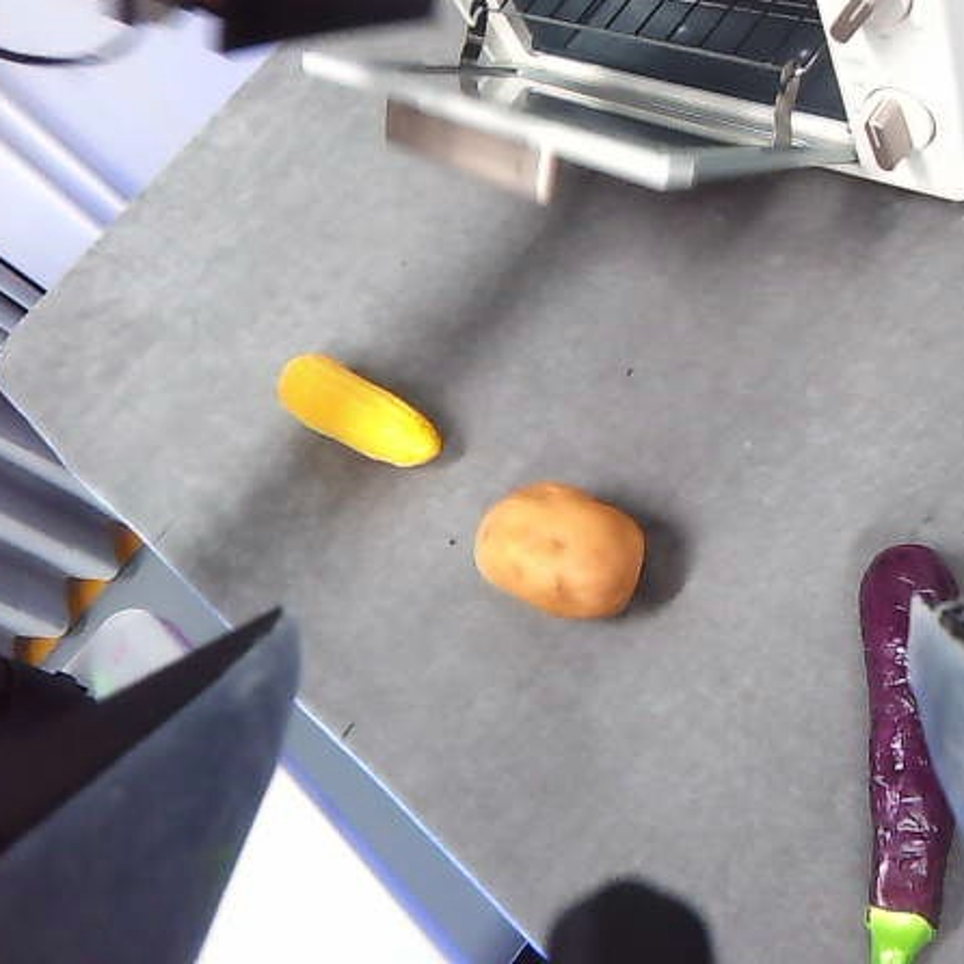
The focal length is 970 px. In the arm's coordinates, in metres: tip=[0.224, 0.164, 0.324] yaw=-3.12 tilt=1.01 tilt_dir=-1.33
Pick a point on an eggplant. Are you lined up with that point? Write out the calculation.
Eggplant: pixel (906, 759)
Spot straight below the gripper: (864, 937)
Error right in the picture ≈ 0.026 m
Error up in the picture ≈ 0.056 m
Picture right, in the arm's axes = (cos(yaw), sin(yaw)) = (cos(-3.12), sin(-3.12)) = (-1.000, -0.022)
Picture up, in the arm's axes = (-sin(yaw), cos(yaw)) = (0.022, -1.000)
Move = error right × picture right + error up × picture up = 0.026 × (-1.000, -0.022) + 0.056 × (0.022, -1.000) = (-0.025, -0.057) m
New position = tip + move = (0.224, 0.164) + (-0.025, -0.057) = (0.199, 0.107) m
Length of the move = √((-0.025)² + (-0.057)²) = 0.062 m
Lined up (within 0.02 m)? 0.062 ≥ 0.02, so no
